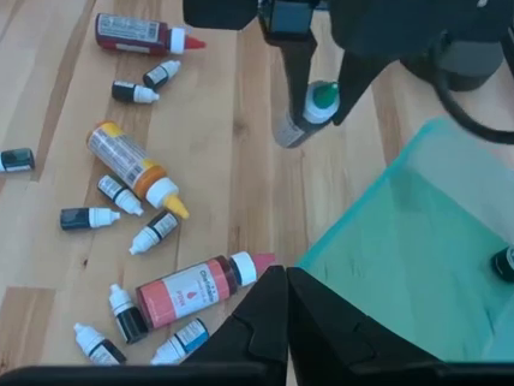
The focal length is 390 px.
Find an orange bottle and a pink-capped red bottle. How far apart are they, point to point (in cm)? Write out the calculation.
Orange bottle: pixel (119, 152), depth ≈ 35.0 cm
Pink-capped red bottle: pixel (178, 295), depth ≈ 30.1 cm
Offset in the image plane ≈ 13.3 cm
Depth offset = 35.0 - 30.1 = 4.9 cm
Total distance = sqrt(offset in the image plane^2 + depth offset^2) = sqrt(13.3^2 + 4.9^2) = 14.2 cm
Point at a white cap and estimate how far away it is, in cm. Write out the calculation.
Location: (165, 188)
Edge pixels: (150, 203), (172, 181)
Size in pixels = sqrt((172 - 150)^2 + (203 - 181)^2) = 31 px
Real size ≈ 2.8 cm
Depth = focal length * real size / size in pixels = 390 * 2.8 / 31 = 35.2 cm
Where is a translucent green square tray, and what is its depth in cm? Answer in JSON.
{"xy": [450, 206], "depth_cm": 42.7}
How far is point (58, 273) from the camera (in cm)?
32.6
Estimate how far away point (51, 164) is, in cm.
37.0
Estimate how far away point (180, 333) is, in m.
0.304
